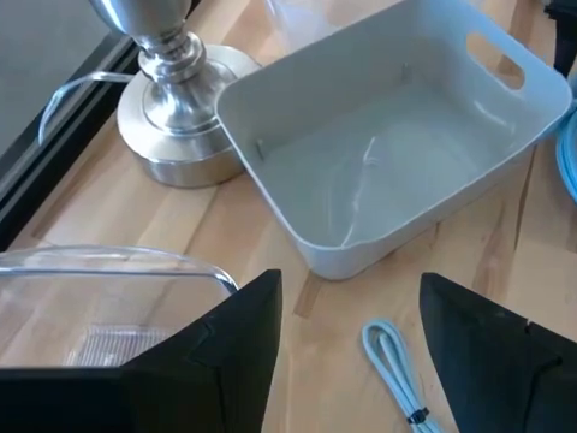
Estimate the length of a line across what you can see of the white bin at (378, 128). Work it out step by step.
True size ≈ 20.3 cm
Edges: (266, 196), (512, 39)
Size in pixels = sqrt((512 - 266)^2 + (196 - 39)^2) = 292 px
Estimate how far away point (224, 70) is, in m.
0.311
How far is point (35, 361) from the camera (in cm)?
26.3
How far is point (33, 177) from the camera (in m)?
0.311
